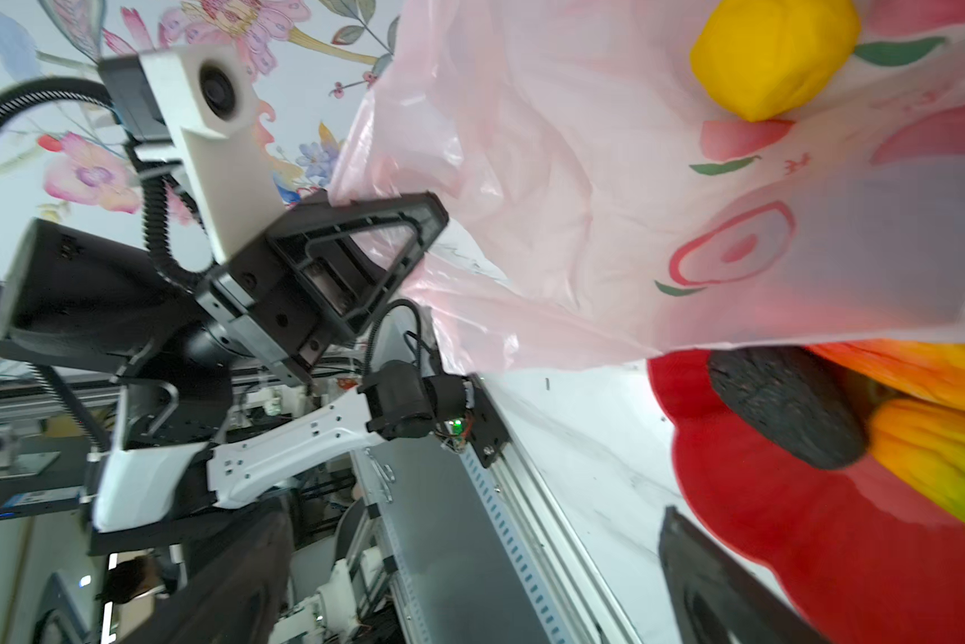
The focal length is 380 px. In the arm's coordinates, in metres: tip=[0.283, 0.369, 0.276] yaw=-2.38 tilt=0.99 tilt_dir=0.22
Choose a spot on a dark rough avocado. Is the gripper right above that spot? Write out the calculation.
Dark rough avocado: pixel (775, 385)
Going straight down, the gripper lands at: (760, 414)
Gap right in the picture ≈ 0.007 m
Gap up in the picture ≈ 0.016 m
Picture right, in the arm's axes = (cos(yaw), sin(yaw)) = (cos(-2.38), sin(-2.38)) = (-0.724, -0.690)
Picture up, in the arm's axes = (-sin(yaw), cos(yaw)) = (0.690, -0.724)
Move = gap right × picture right + gap up × picture up = 0.007 × (-0.724, -0.690) + 0.016 × (0.690, -0.724) = (0.006, -0.016) m
Goal = tip + move = (0.283, 0.369) + (0.006, -0.016) = (0.289, 0.353) m
Distance to move = √(0.006² + (-0.016)²) = 0.017 m
Lined up (within 0.02 m)? 0.017 < 0.02, so yes
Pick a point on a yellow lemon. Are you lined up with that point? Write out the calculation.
Yellow lemon: pixel (772, 49)
Going straight down, the gripper lands at: (760, 414)
Gap right in the picture ≈ 0.008 m
Gap up in the picture ≈ 0.186 m
Picture right, in the arm's axes = (cos(yaw), sin(yaw)) = (cos(-2.38), sin(-2.38)) = (-0.724, -0.690)
Picture up, in the arm's axes = (-sin(yaw), cos(yaw)) = (0.690, -0.724)
Move = gap right × picture right + gap up × picture up = 0.008 × (-0.724, -0.690) + 0.186 × (0.690, -0.724) = (0.123, -0.140) m
Goal = tip + move = (0.283, 0.369) + (0.123, -0.140) = (0.406, 0.229) m
Distance to move = √(0.123² + (-0.140)²) = 0.186 m
Lined up (within 0.02 m)? 0.186 ≥ 0.02, so no
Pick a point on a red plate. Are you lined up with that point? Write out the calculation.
Red plate: pixel (911, 589)
Going straight down, the gripper lands at: (760, 414)
Gap right in the picture ≈ 0.057 m
Gap up in the picture ≈ -0.078 m
Picture right, in the arm's axes = (cos(yaw), sin(yaw)) = (cos(-2.38), sin(-2.38)) = (-0.724, -0.690)
Picture up, in the arm's axes = (-sin(yaw), cos(yaw)) = (0.690, -0.724)
Move = gap right × picture right + gap up × picture up = 0.057 × (-0.724, -0.690) + (-0.078) × (0.690, -0.724) = (-0.095, 0.017) m
Goal = tip + move = (0.283, 0.369) + (-0.095, 0.017) = (0.188, 0.386) m
Distance to move = √((-0.095)² + 0.017²) = 0.097 m
Lined up (within 0.02 m)? 0.097 ≥ 0.02, so no
